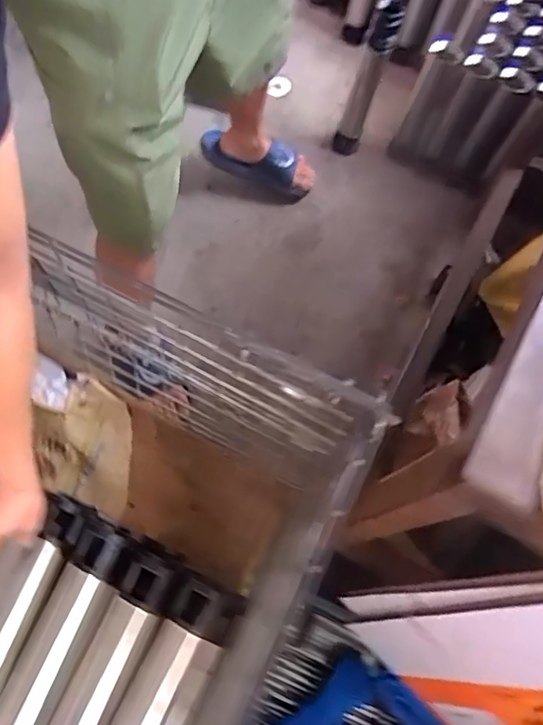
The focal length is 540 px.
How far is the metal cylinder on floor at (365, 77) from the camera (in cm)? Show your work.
Endpoints: (394, 0), (342, 155)
True span ≈ 38.7 cm
Span in the image = √((394 - 342)² + (155 - 0)²) = 163 px
Distance = focal length × true span / span in the image = 540 × 38.7 / 163 = 128.2 cm
